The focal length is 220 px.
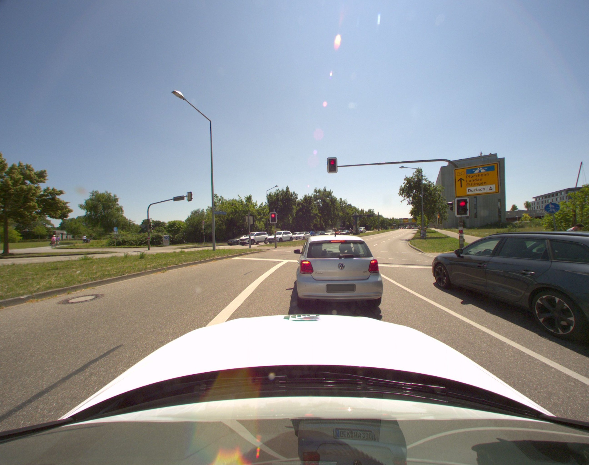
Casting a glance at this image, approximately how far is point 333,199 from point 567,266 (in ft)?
194

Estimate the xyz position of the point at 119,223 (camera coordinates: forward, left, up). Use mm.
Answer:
(49772, 40422, 1688)

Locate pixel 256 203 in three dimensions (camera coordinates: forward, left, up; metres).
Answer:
(37.06, 7.05, 4.64)

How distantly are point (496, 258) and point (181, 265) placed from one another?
10715 millimetres

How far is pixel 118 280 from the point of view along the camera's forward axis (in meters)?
7.21

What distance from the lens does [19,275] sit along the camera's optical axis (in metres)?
7.56

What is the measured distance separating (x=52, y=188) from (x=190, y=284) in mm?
30572

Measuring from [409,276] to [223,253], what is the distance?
10442mm

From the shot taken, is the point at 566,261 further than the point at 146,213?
No

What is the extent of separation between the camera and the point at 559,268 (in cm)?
303

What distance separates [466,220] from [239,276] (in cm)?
9453

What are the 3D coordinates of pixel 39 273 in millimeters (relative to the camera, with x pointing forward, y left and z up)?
(7688, 9036, -1472)

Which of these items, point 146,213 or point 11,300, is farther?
point 146,213

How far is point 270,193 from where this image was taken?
44508 mm

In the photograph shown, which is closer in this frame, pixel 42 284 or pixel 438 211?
pixel 42 284

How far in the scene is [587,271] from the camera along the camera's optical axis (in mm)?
2712

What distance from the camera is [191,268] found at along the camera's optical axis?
9532 millimetres

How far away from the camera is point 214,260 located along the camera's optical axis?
11.9 meters

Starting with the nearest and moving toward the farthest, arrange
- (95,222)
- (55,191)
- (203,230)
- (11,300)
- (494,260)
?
(494,260) < (11,300) < (55,191) < (203,230) < (95,222)

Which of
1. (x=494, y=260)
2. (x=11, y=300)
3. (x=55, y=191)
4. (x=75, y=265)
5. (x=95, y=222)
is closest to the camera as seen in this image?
(x=494, y=260)

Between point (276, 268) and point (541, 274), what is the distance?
7.59 metres

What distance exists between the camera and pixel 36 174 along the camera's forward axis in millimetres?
23231

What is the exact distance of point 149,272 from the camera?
839cm
